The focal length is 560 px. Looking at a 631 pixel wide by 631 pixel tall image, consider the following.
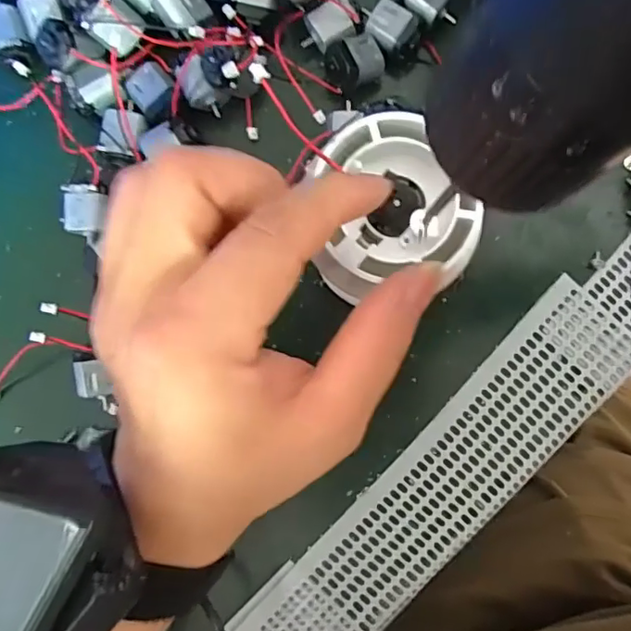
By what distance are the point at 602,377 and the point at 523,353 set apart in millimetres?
38

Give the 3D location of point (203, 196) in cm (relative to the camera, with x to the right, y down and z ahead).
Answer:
(-2.6, -2.9, 14.4)

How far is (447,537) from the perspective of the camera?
0.25m

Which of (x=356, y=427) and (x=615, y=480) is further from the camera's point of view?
(x=615, y=480)

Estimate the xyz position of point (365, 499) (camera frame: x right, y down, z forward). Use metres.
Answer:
(0.025, 0.087, 0.256)

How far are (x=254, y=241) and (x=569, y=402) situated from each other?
0.18 m

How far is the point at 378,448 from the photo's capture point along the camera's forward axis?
256mm

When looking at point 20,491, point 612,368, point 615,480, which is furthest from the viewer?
point 615,480

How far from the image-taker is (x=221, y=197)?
0.483 feet

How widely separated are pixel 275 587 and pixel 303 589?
0.01m

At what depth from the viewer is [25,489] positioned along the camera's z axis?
0.14 metres

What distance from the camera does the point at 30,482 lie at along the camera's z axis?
0.457ft

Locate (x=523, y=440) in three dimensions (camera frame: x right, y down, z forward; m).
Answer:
(0.098, 0.059, 0.249)

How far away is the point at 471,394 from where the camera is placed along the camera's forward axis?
25.3 cm

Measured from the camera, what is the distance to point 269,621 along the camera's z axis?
0.26 metres

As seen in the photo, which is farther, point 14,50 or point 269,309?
point 14,50

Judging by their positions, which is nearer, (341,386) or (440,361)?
(341,386)

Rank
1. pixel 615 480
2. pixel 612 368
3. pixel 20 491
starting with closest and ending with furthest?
pixel 20 491, pixel 612 368, pixel 615 480

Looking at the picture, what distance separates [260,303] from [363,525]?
0.16 m

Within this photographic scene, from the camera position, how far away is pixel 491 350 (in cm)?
25.3

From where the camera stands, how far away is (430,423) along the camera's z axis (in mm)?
255

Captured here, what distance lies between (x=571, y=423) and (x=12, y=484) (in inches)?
8.54

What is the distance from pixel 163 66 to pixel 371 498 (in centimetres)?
21.2
